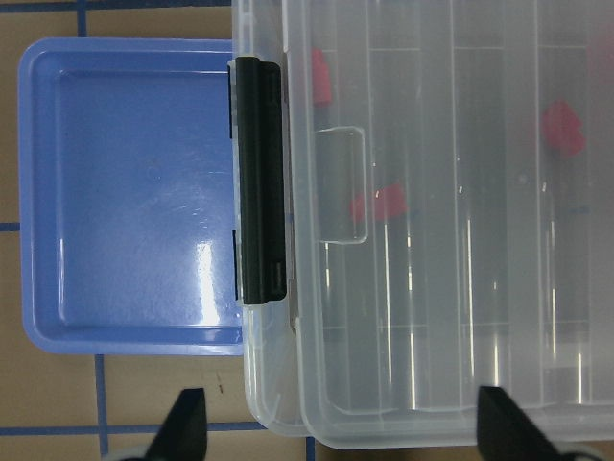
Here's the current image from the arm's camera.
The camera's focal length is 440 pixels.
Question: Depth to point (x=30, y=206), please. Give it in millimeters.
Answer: approximately 471 mm

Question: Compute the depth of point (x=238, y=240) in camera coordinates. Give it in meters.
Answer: approximately 0.33 m

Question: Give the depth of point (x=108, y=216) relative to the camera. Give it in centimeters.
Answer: approximately 49 cm

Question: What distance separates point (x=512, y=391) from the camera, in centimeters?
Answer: approximately 33 cm

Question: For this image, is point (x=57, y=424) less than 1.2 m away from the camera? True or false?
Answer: true

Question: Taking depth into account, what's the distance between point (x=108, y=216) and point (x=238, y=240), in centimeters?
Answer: approximately 24 cm

